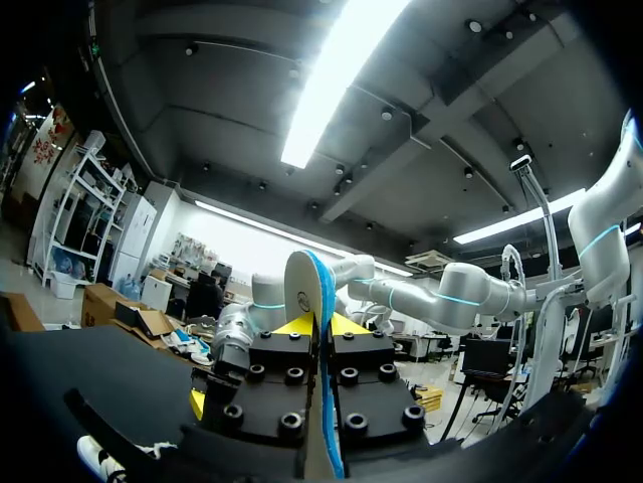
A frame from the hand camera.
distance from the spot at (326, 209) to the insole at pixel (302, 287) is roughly 4.41 meters
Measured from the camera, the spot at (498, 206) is 3.11 meters away.
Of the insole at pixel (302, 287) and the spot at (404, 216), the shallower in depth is the insole at pixel (302, 287).
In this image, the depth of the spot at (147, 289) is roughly 2.76 meters.
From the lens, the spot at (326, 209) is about 4.50 meters away.
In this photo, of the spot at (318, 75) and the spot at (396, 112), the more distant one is the spot at (396, 112).
